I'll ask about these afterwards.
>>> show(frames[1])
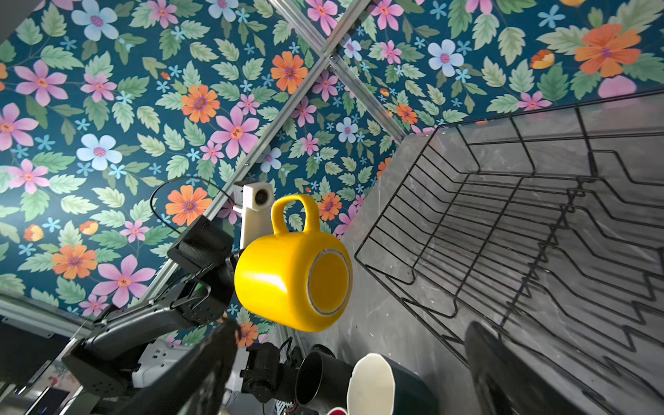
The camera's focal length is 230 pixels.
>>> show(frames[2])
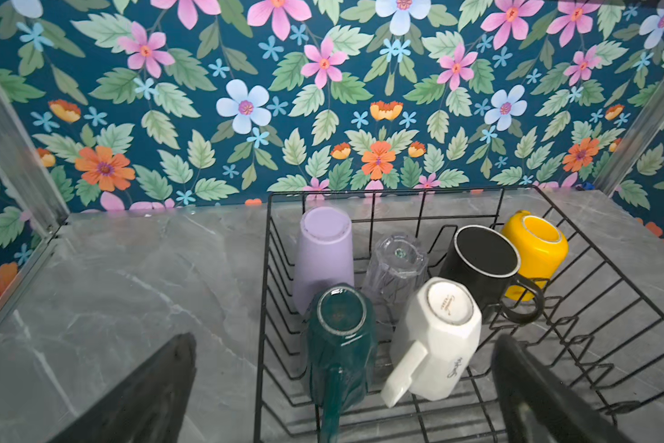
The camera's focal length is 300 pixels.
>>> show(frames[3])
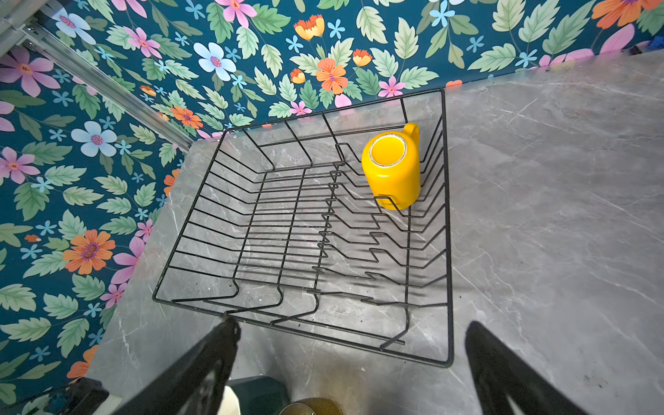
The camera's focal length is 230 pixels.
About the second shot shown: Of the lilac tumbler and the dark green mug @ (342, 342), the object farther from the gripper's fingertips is the lilac tumbler.
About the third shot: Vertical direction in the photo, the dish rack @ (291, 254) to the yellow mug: up.
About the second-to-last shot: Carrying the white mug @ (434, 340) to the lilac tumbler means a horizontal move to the left in the frame.
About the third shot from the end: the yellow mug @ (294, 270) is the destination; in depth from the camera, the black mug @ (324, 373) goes closer
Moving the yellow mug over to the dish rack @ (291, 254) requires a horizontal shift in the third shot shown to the left.
